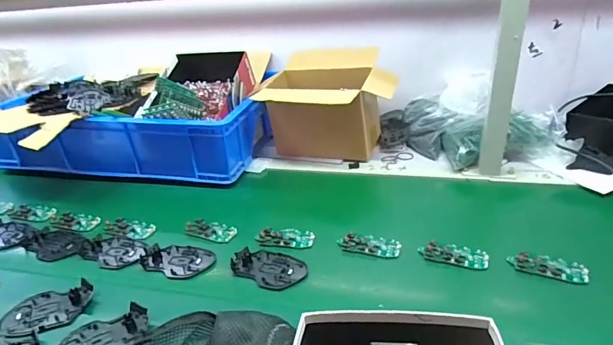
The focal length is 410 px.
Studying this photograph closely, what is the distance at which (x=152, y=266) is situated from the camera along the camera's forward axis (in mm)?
645

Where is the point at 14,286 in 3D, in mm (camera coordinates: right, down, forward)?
(-440, 172, 625)

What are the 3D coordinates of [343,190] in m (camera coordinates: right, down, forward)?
(0.081, 0.039, 0.905)

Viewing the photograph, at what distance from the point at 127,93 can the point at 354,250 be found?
2.225ft

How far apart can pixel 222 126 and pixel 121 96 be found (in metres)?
0.328

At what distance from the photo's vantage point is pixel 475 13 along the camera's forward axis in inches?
37.15

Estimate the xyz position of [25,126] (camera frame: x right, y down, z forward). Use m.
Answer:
(-0.576, -0.093, 0.848)

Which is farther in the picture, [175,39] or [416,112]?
[175,39]

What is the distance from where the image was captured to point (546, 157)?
83.2 cm

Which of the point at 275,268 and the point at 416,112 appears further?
the point at 416,112

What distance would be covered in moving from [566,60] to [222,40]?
2.858 feet

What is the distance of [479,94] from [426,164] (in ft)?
0.690

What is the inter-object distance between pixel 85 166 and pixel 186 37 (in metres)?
0.462

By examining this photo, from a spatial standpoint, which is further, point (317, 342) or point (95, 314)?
point (95, 314)

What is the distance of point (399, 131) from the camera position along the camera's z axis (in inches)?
38.37

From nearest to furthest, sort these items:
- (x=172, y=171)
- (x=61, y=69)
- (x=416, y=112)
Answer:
(x=172, y=171) < (x=416, y=112) < (x=61, y=69)

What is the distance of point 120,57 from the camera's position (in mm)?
1155

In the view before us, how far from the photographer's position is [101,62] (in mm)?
1152

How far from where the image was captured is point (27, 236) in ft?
2.450

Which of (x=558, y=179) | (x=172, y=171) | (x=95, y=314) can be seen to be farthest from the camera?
(x=172, y=171)

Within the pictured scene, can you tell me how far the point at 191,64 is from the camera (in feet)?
3.308

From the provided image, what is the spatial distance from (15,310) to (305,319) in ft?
1.420

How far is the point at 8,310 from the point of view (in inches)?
22.67
